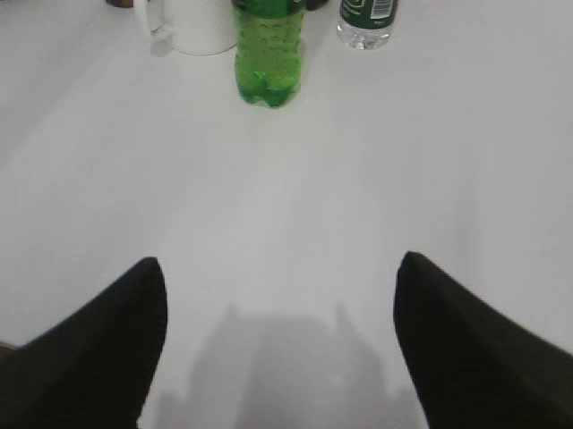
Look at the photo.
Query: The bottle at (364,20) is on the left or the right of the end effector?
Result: right
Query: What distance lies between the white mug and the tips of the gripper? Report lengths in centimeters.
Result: 33.5
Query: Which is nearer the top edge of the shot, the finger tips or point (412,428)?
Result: the finger tips
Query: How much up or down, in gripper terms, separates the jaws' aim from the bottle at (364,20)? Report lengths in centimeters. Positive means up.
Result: 5.4
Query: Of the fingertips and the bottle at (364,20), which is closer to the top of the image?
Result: the bottle at (364,20)
